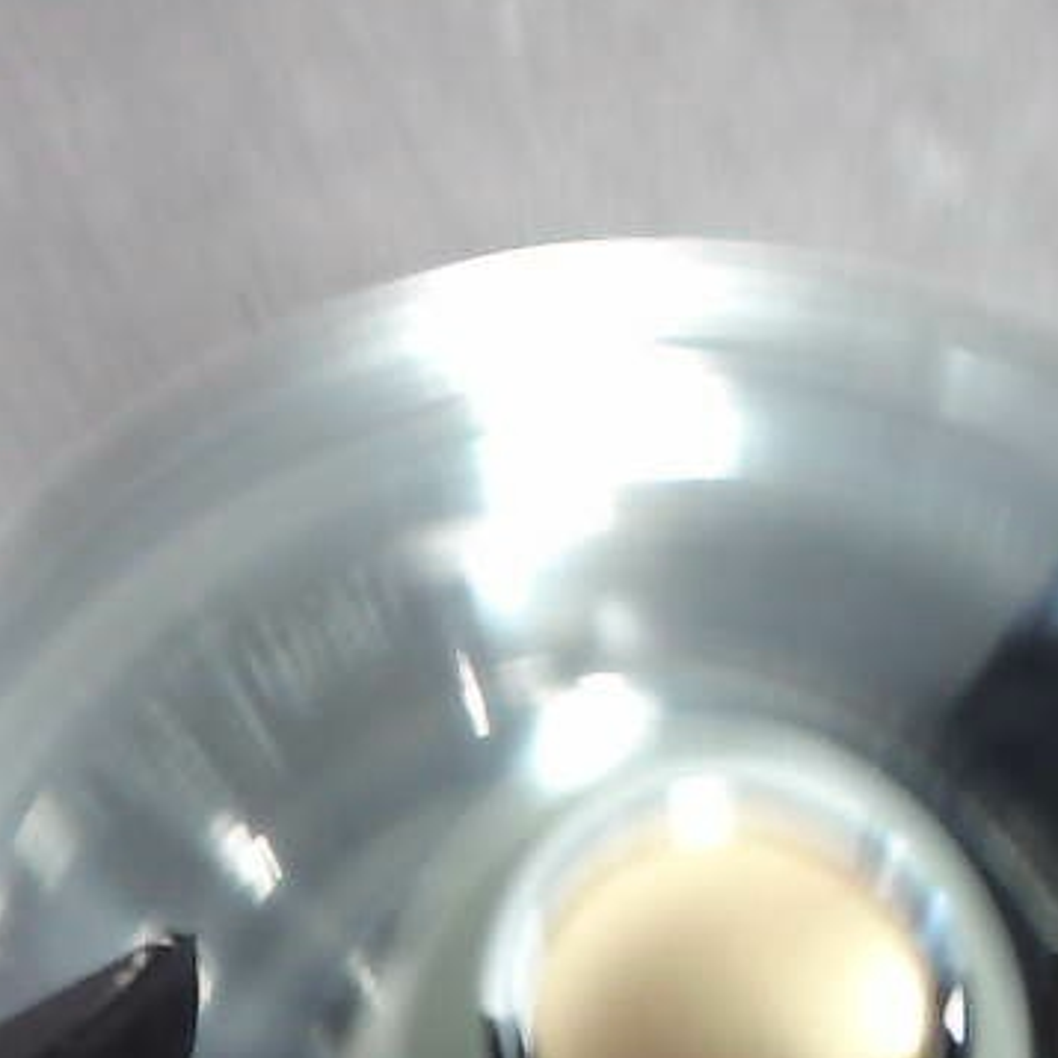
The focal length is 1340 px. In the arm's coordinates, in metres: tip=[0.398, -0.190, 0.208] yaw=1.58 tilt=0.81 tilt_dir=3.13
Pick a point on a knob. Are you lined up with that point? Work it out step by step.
Knob: at (733, 1029)
Where the gripper would land, going straight down: (628, 970)
Offset right in the picture ≈ 0.010 m
Offset up in the picture ≈ -0.005 m
Picture right, in the arm's axes = (cos(yaw), sin(yaw)) = (cos(1.58), sin(1.58)) = (-0.009, 1.000)
Picture up, in the arm's axes = (-sin(yaw), cos(yaw)) = (-1.000, -0.009)
Move = offset right × picture right + offset up × picture up = 0.010 × (-0.009, 1.000) + (-0.005) × (-1.000, -0.009) = (0.005, 0.010) m
Goal = tip + move = (0.398, -0.190) + (0.005, 0.010) = (0.403, -0.180) m
Distance to move = √(0.005² + 0.010²) = 0.011 m
Lined up (within 0.02 m)? 0.011 < 0.02, so yes
